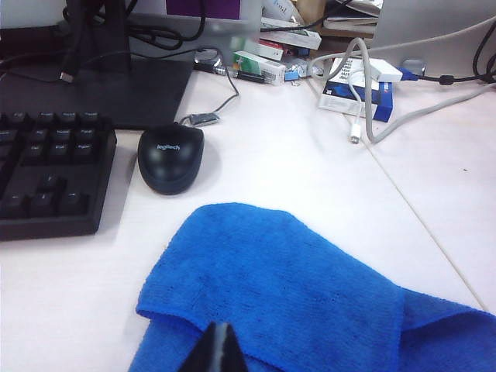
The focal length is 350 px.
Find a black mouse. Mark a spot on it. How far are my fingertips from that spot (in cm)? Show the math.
Where the fingertips would meet: at (220, 327), depth ≈ 9.5 cm
Black mouse: at (169, 149), depth ≈ 32.4 cm
Ahead = object depth - fingertip depth = 32.4 - 9.5 = 22.9 cm
Right of the fingertips ≈ -6.9 cm
Down from the fingertips ≈ -7.3 cm
Total distance = √(ahead² + right² + down²) = √(22.9² + (-6.9)² + (-7.3)²) = 25.0 cm
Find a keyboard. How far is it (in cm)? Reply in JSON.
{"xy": [56, 155], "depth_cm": 29.6}
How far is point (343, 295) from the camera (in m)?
0.217
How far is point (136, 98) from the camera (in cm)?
45.3
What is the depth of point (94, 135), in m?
0.316
